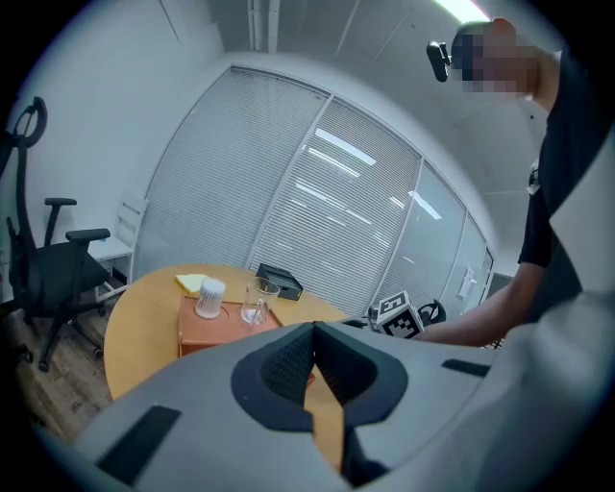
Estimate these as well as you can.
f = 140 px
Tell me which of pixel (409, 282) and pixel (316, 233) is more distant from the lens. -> Pixel (409, 282).
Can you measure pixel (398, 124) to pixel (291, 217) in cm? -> Approx. 151.0cm.
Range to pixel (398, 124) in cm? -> Approx. 110.4cm.
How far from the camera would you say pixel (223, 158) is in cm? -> Approx. 90.3cm.
